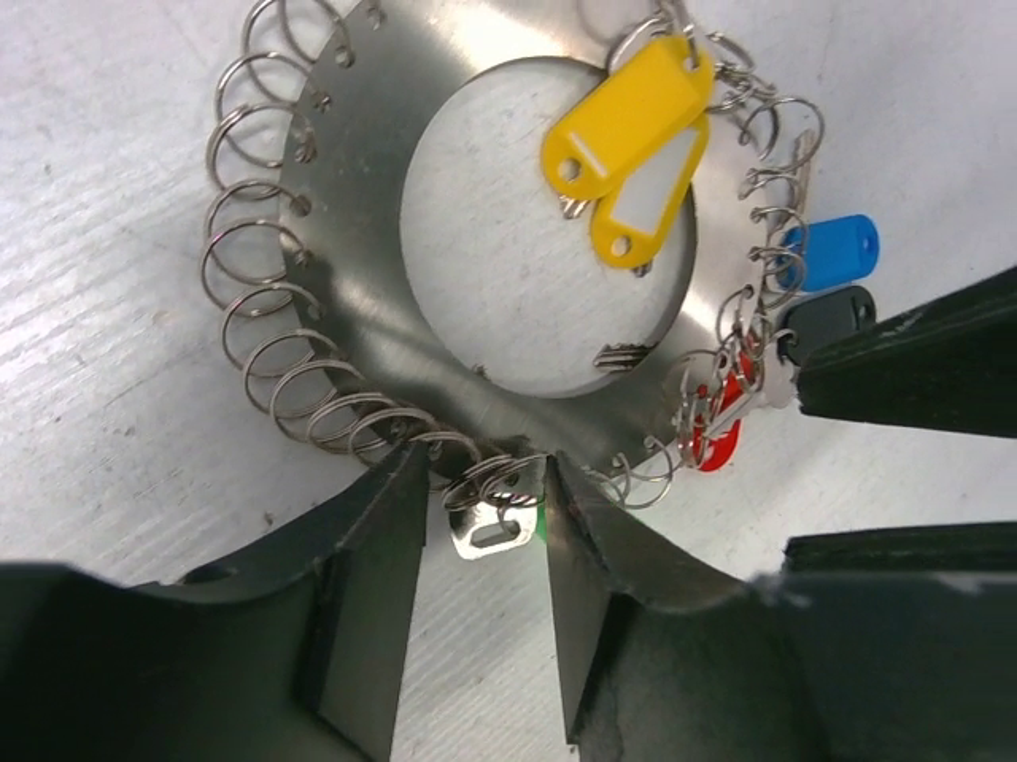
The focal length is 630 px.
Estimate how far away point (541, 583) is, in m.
0.19
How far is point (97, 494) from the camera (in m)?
0.13
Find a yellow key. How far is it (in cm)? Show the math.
Location: (644, 103)
Edge pixels: (552, 184), (702, 54)
Span in the image = √((702 − 552)² + (184 − 54)²) = 198 px
Actual span ≈ 5.0 cm
Distance = focal length × actual span / span in the image = 630 × 5.0 / 198 = 15.9 cm
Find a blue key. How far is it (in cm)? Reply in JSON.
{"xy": [842, 254], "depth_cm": 20.7}
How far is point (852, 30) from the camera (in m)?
0.20
